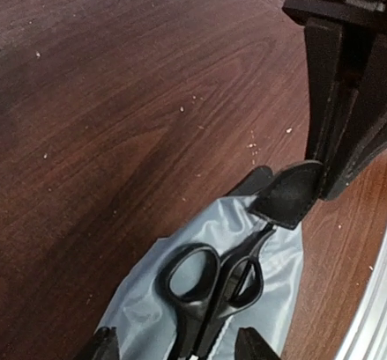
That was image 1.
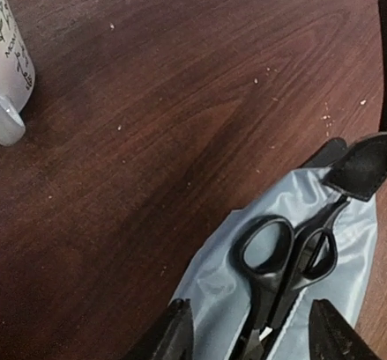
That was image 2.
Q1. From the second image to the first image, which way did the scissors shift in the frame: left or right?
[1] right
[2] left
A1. [2] left

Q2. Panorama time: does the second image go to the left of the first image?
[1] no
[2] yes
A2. [2] yes

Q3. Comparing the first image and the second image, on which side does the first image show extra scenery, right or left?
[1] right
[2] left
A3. [1] right

